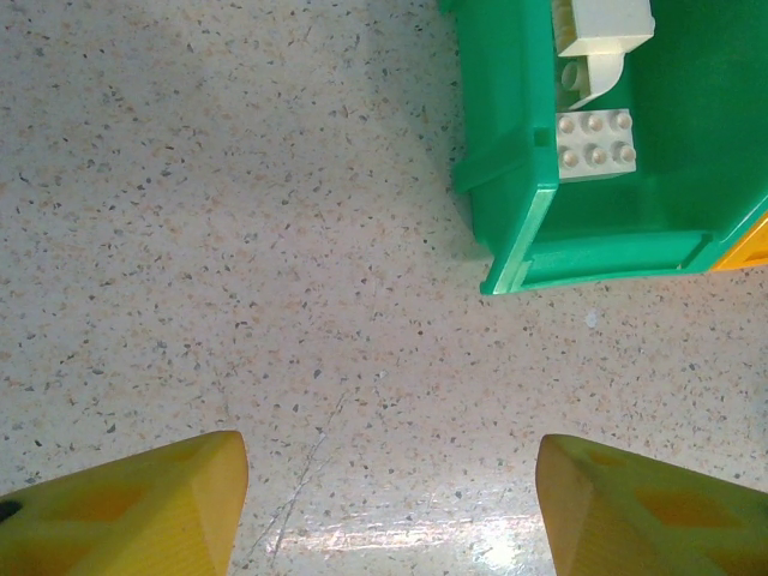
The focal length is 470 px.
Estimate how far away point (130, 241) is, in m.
0.204
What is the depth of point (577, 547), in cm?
7.4
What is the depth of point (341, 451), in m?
0.224
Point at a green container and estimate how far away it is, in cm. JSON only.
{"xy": [691, 87], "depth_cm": 22.1}
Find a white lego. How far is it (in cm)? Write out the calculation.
Pixel: (595, 143)
Opposite edges: (593, 111), (598, 177)
Size in the image = √((598 − 593)² + (177 − 111)²) = 66 px
Actual size ≈ 3.2 cm
Distance from the camera = focal length × actual size ÷ size in the image = 470 × 3.2 ÷ 66 = 22.8 cm
